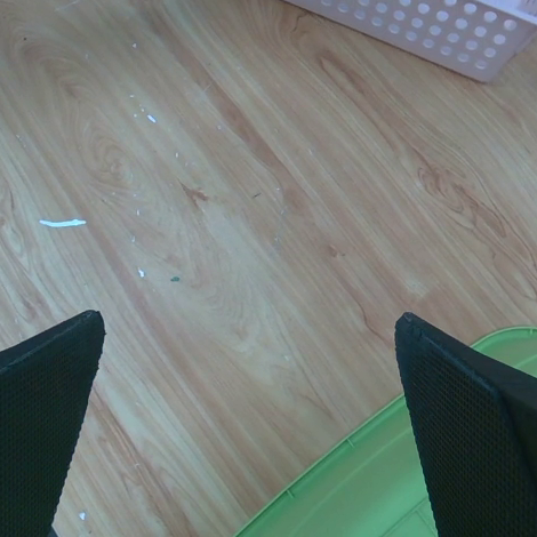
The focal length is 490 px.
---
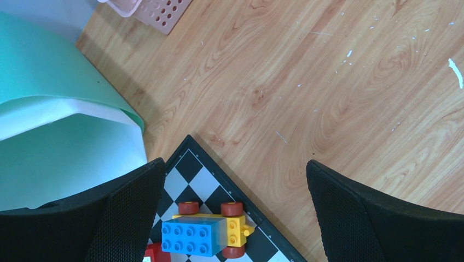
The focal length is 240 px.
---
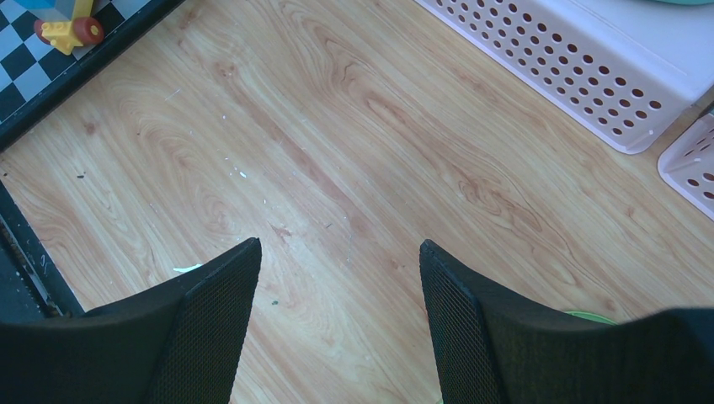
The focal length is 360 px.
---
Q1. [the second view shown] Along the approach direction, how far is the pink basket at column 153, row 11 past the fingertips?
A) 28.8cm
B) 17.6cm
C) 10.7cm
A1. A

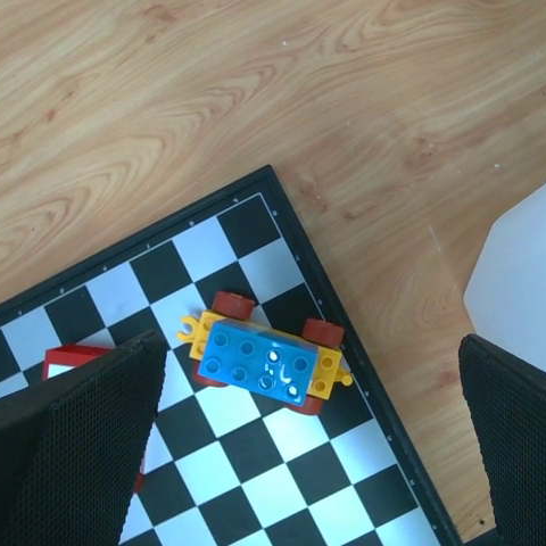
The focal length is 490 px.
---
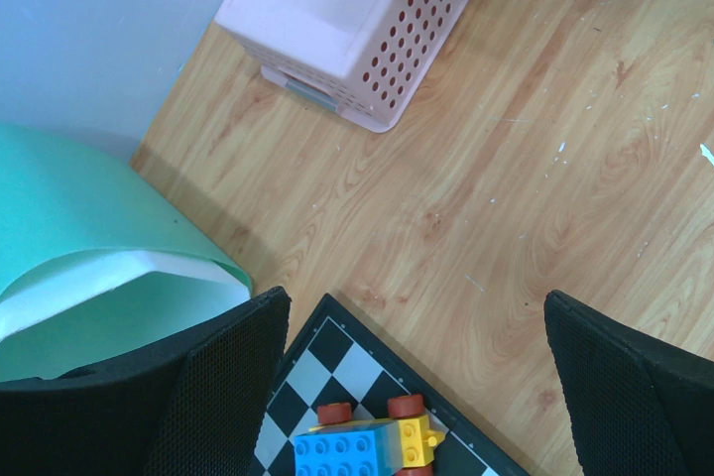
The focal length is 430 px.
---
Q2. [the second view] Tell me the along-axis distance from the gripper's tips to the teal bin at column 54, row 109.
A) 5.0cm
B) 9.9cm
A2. B

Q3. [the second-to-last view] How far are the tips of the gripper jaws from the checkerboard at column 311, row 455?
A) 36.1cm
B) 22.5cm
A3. B

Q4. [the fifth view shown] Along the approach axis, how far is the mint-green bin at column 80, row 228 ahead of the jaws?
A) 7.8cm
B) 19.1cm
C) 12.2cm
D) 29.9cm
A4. C

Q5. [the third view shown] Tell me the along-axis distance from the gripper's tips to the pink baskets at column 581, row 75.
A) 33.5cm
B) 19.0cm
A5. B

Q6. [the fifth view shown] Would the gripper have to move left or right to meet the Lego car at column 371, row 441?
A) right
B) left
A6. B

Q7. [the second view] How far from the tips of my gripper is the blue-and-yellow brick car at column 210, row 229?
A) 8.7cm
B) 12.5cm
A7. B

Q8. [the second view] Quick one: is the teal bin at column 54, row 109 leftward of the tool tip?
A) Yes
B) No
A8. A

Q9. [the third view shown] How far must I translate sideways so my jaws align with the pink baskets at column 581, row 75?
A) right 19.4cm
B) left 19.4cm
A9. A

